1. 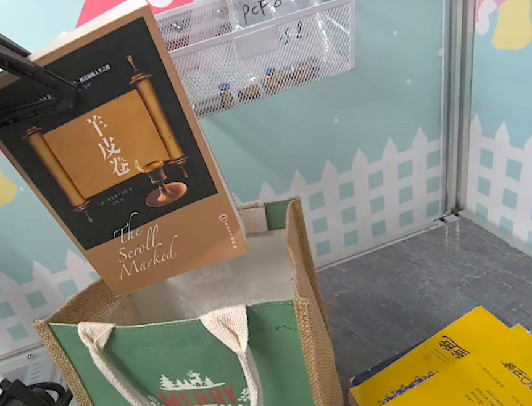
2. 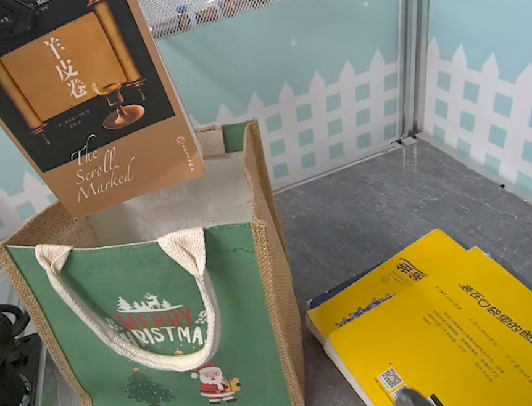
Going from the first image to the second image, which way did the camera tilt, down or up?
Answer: Down
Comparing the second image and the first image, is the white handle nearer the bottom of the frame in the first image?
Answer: Yes
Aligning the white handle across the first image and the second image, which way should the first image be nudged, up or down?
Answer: Up
